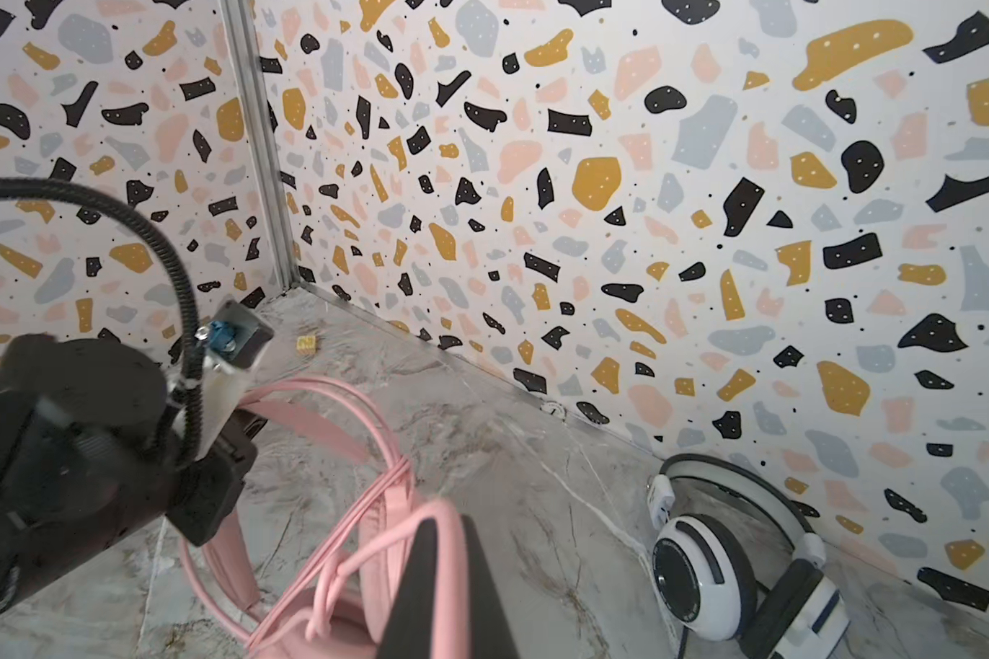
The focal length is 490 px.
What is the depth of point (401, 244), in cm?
79.0
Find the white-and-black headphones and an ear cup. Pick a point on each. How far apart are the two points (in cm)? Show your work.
White-and-black headphones: pixel (790, 631), depth: about 41.8 cm
Ear cup: pixel (795, 585), depth: about 43.3 cm
Difference in the image plane: about 3.1 cm
Depth difference = 43.3 - 41.8 = 1.5 cm
Total distance = sqrt(difference in the image plane^2 + depth difference^2) = sqrt(3.1^2 + 1.5^2) = 3.4 cm
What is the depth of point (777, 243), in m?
0.486
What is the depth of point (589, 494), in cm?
60.7
